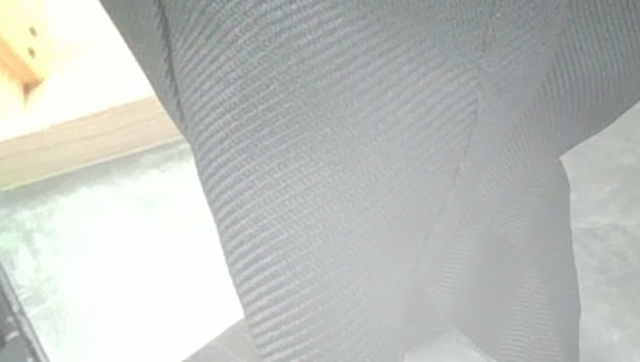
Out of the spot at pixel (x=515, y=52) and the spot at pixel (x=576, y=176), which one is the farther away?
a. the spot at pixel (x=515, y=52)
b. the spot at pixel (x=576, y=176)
b
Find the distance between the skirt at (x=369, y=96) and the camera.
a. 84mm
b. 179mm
a
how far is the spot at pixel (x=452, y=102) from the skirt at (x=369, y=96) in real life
10mm.
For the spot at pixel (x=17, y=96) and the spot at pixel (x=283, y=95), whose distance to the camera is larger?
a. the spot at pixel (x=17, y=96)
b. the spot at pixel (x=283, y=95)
a
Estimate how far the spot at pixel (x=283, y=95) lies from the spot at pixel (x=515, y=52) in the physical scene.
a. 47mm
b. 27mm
b
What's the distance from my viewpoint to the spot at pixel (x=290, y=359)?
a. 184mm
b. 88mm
b
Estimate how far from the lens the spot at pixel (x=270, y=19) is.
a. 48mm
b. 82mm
b
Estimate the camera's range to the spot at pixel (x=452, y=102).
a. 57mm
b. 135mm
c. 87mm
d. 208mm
c
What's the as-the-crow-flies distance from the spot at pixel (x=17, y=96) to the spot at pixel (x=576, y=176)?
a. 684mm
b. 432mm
b
